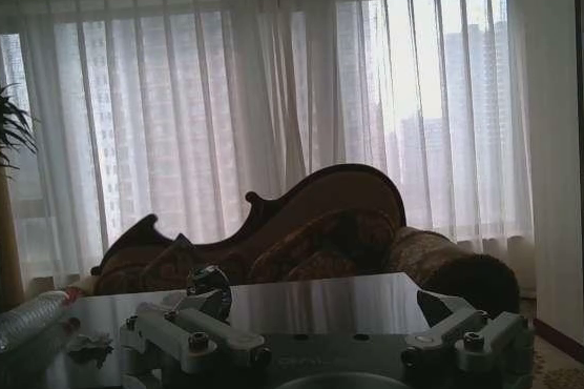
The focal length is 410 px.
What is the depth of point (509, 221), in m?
2.845
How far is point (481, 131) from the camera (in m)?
2.773
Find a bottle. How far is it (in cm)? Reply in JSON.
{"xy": [5, 331], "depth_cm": 67.8}
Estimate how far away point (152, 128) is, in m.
2.741
